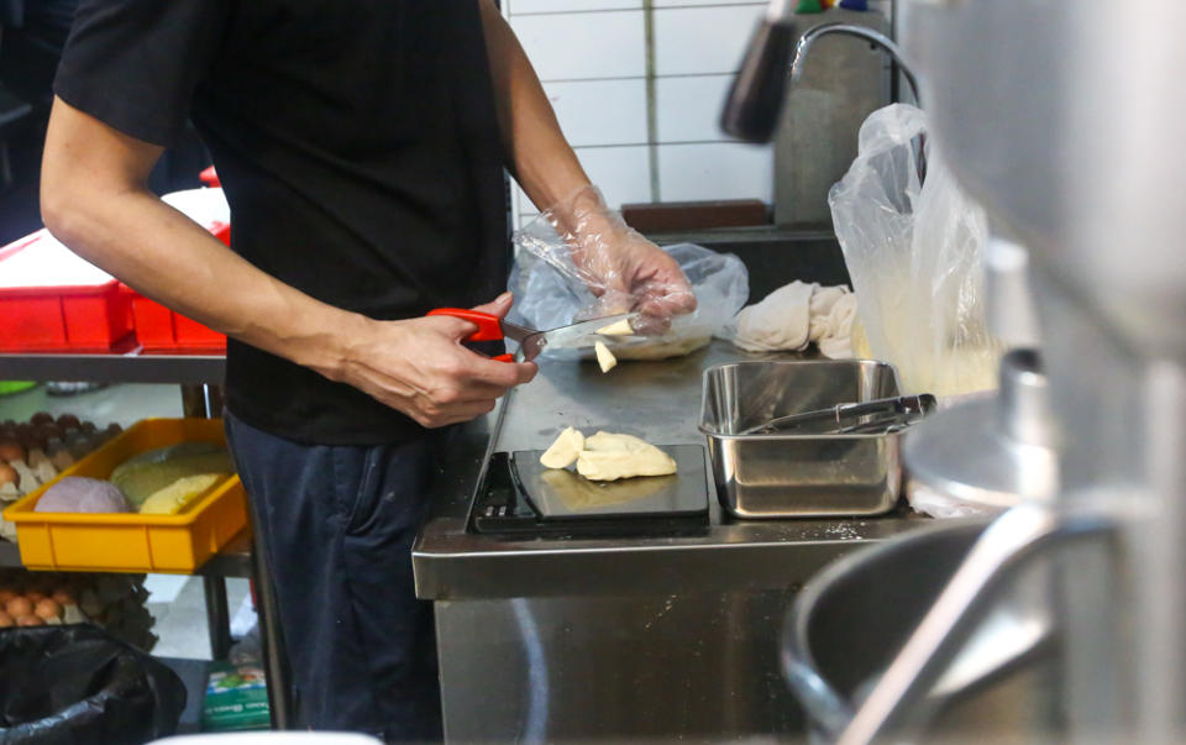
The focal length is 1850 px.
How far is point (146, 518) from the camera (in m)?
2.518
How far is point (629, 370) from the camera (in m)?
2.435
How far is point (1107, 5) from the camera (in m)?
1.031
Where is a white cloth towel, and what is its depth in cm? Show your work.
Position in the image: (798, 320)
Edge pixels: (733, 328), (855, 315)
Span in the image = √((855 - 733)² + (328 - 315)²) = 123 px
Real span ≈ 16.5 cm
Depth = focal length · real span / span in the image = 1850 · 16.5 / 123 = 248.2 cm
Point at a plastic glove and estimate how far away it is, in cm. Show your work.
Position in the image: (620, 262)
Edge pixels: (561, 202), (673, 315)
Span in the image = √((673 - 561)² + (315 - 202)²) = 159 px
Real span ≈ 18.9 cm
Depth = focal length · real span / span in the image = 1850 · 18.9 / 159 = 219.9 cm
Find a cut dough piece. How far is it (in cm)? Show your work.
Position in the image: (601, 492)
Edge pixels: (551, 489), (675, 479)
Span in the image = √((675 - 551)² + (489 - 479)²) = 124 px
Real span ≈ 12.8 cm
Depth = focal length · real span / span in the image = 1850 · 12.8 / 124 = 191.0 cm
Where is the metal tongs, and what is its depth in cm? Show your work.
Position in the image: (854, 418)
Edge pixels: (738, 433), (935, 403)
Span in the image = √((935 - 738)² + (433 - 403)²) = 199 px
Real span ≈ 21.2 cm
Depth = focal length · real span / span in the image = 1850 · 21.2 / 199 = 197.1 cm
